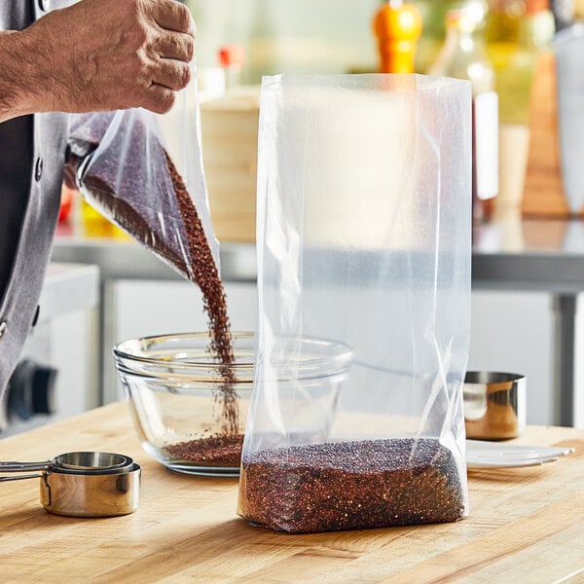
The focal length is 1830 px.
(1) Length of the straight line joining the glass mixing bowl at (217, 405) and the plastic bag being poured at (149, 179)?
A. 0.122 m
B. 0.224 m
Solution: B.
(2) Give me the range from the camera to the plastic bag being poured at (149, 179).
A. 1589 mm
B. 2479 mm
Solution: A.
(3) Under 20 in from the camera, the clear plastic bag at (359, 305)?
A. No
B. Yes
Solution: A.
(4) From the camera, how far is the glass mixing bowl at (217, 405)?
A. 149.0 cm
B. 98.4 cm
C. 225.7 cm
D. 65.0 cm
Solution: A.
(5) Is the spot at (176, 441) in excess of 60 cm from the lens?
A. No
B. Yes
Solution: B.
